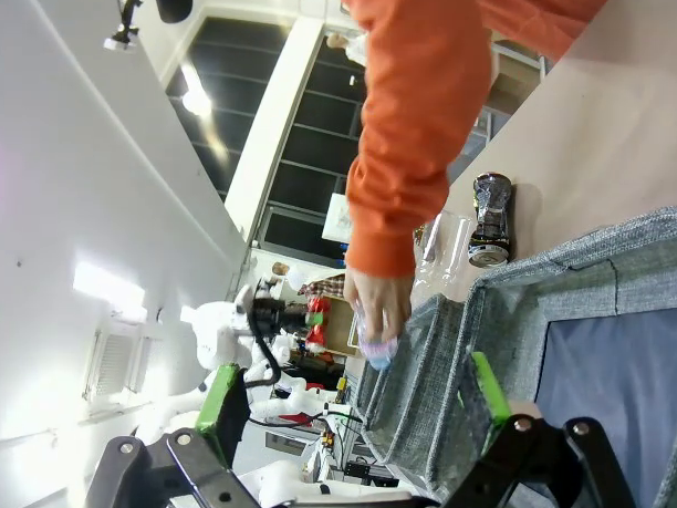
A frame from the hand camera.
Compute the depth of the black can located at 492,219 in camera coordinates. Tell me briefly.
The black can located at 492,219 sits 0.51 metres from the camera.

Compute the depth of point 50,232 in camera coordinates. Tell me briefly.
Point 50,232 sits 1.84 metres from the camera.

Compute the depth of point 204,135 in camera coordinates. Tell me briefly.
Point 204,135 sits 5.15 metres from the camera.

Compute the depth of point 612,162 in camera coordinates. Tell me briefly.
Point 612,162 sits 0.31 metres from the camera.

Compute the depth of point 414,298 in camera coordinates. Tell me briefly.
Point 414,298 sits 0.99 metres from the camera.

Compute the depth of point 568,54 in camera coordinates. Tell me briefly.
Point 568,54 sits 0.41 metres from the camera.

